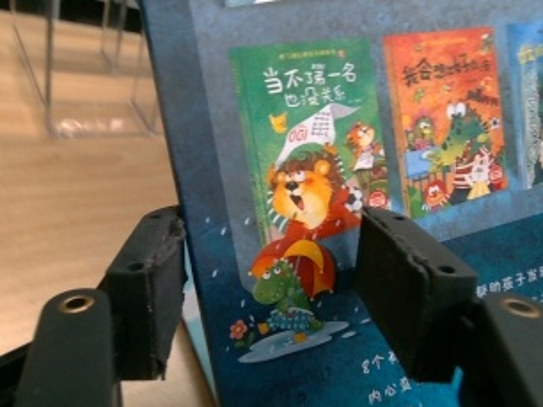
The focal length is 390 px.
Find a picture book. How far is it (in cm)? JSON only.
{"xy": [442, 66], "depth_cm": 10.9}
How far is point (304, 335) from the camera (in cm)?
9.8
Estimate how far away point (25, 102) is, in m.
0.297
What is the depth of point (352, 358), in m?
0.099
